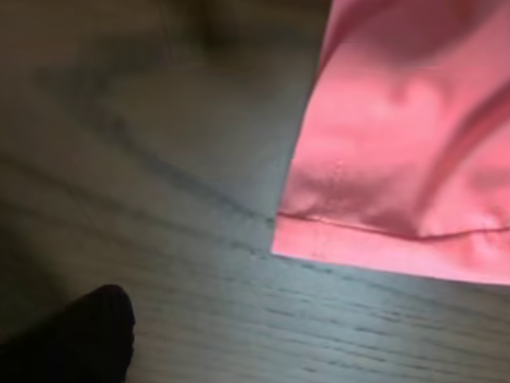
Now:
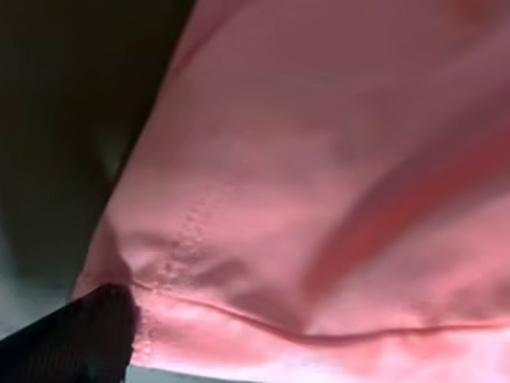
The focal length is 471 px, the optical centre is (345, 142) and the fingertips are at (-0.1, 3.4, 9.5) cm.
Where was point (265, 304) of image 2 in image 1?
[389, 220]
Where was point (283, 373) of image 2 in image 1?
[408, 266]
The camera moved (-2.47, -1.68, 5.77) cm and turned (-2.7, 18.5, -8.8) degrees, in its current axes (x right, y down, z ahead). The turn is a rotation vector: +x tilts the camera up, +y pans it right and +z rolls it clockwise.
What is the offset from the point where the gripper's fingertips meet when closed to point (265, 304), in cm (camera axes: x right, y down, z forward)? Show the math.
Match in image 1: (389, 220)
Lens distortion: small
Corrected for the turn = (389, 220) rotated by (2.7, -18.5, 8.8) degrees = (224, 193)
Shift in y = 193 - 304 = -111 px
Pixels from centre = 193 - 142 = 51 px
Depth = (focal length * move down - pixels from centre * move ahead) / shift = (471 * (-1.68) - 51 * 5.77) / (-111) = (-791.28 - 294.27) / (-111) = -1085.55 / (-111) = 9.8 cm
Right of the camera = (x - centre x) * depth / focal length = (265 - 345) * 9.8 / 471 = -1.7 cm
Down from the camera = (y - centre y) * depth / focal length = (304 - 142) * 9.8 / 471 = 3.4 cm
Offset = (right, down, depth) - fingertips = (-1.7, 3.4, 9.8) - (-0.1, 3.4, 9.5) = (-1.6, 0.0, 0.3) cm
Between the fingers? yes
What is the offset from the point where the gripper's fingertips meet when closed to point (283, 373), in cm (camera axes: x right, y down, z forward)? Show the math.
Match in image 1: (408, 266)
Lens distortion: small
Corrected for the turn = (408, 266) rotated by (2.7, -18.5, 8.8) degrees = (237, 241)
Shift in y = 241 - 373 = -132 px
Pixels from centre = 241 - 142 = 99 px
Depth = (focal length * move down - pixels from centre * move ahead) / shift = (471 * (-1.68) - 99 * 5.77) / (-132) = (-791.28 - 571.23) / (-132) = -1362.51 / (-132) = 10.3 cm
Right of the camera = (x - centre x) * depth / focal length = (283 - 345) * 10.3 / 471 = -1.4 cm
Down from the camera = (y - centre y) * depth / focal length = (373 - 142) * 10.3 / 471 = 5.1 cm
Offset = (right, down, depth) - fingertips = (-1.4, 5.1, 10.3) - (-0.1, 3.4, 9.5) = (-1.3, 1.7, 0.8) cm
Between the fingers? no
